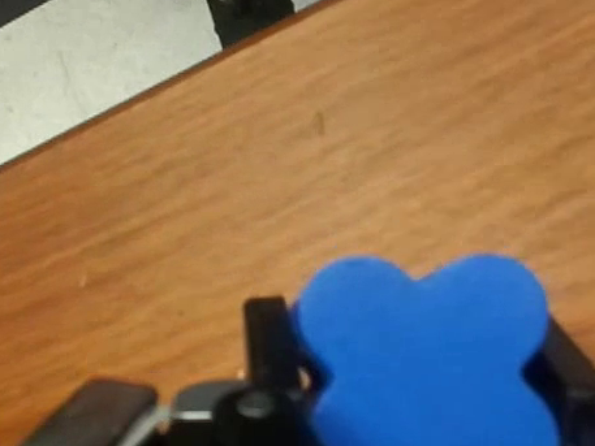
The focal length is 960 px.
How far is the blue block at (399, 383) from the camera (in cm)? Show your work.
True span ≈ 3.0 cm
Edges: (319, 389), (524, 374)
Span in the image = sqrt((524 - 319)^2 + (389 - 374)^2) = 206 px
Distance = focal length * true span / span in the image = 960 * 3.0 / 206 = 14.0 cm
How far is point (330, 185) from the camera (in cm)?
22.1
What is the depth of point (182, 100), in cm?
23.8
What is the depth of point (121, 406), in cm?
12.2
